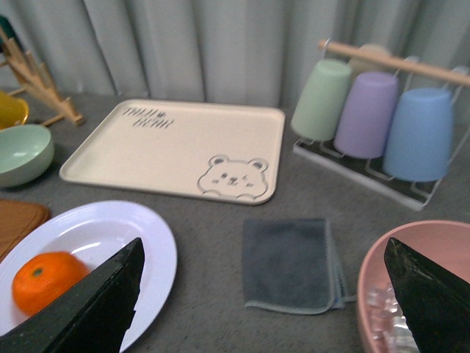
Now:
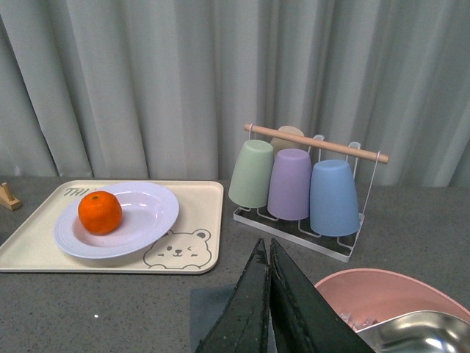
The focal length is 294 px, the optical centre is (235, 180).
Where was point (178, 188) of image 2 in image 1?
[235, 113]
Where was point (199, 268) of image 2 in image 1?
[254, 199]
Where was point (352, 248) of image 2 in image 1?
[429, 196]
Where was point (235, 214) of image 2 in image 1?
[296, 146]
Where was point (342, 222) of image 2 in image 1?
[426, 165]
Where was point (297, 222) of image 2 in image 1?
[366, 161]
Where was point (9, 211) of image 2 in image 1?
[74, 126]
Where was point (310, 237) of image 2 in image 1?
[379, 179]
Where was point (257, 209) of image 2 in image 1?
[321, 143]
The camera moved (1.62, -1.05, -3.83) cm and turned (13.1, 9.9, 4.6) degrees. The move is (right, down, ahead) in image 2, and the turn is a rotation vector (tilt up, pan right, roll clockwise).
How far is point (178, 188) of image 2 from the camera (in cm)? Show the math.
Match in image 1: (235, 113)
Lens distortion: small
With the camera's turn undone = (235, 113) rotated by (-13.1, -9.9, -4.6) degrees = (181, 183)
Shift in y = 183 - 188 = -5 px, too small to triangulate
Estimated depth ≈ 69.0 cm
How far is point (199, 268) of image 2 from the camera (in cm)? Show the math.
Match in image 1: (254, 199)
Lens distortion: small
With the camera's turn undone = (254, 199) rotated by (-13.1, -9.9, -4.6) degrees = (207, 269)
Shift in x = 207 - 199 = 8 px, too small to triangulate
Estimated depth ≈ 48.0 cm
